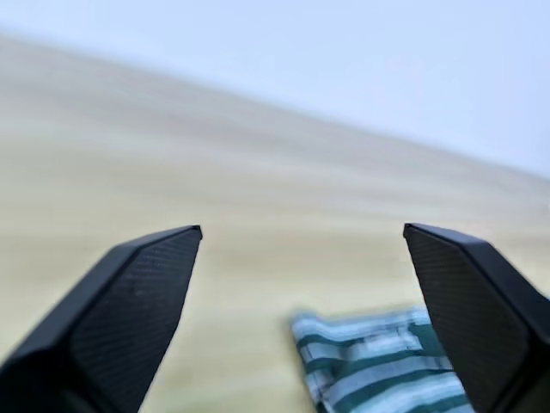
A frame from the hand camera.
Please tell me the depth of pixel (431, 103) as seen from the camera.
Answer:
692 mm.
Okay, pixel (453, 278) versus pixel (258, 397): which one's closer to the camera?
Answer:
Pixel (453, 278).
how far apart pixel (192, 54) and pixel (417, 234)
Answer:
563 mm.
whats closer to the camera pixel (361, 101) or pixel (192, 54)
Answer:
Pixel (192, 54).
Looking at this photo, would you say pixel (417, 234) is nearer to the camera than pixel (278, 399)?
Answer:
Yes.
